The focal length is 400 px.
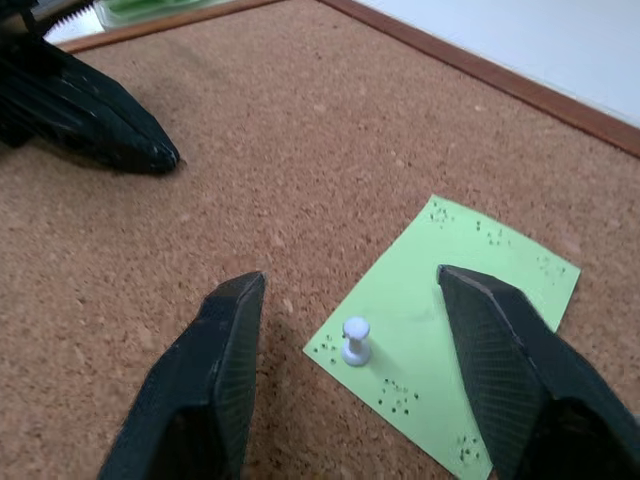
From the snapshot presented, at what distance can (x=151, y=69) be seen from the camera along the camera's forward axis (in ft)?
0.722

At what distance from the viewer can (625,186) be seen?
14.6cm

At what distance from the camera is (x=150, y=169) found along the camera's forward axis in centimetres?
15.5

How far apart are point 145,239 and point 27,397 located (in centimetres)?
5.6

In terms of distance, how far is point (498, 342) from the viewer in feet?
0.257

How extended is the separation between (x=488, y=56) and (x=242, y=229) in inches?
7.97

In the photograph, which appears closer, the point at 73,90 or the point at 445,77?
the point at 73,90

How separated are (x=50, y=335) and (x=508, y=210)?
153 mm

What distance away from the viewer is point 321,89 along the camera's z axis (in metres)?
0.200

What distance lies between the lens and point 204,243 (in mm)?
133

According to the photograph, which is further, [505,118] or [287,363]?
[505,118]

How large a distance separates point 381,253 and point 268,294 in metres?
0.039

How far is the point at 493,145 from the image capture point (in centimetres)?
16.6

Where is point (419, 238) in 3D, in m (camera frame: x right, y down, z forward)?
(0.035, -0.001, 0.132)

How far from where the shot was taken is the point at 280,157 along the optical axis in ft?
0.537

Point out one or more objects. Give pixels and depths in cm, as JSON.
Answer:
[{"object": "green note", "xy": [422, 290], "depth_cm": 11.9}, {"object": "small white pushpin", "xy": [354, 339], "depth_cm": 9.6}]

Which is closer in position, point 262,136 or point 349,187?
point 349,187

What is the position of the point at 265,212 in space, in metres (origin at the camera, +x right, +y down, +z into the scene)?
(-0.018, -0.010, 0.143)
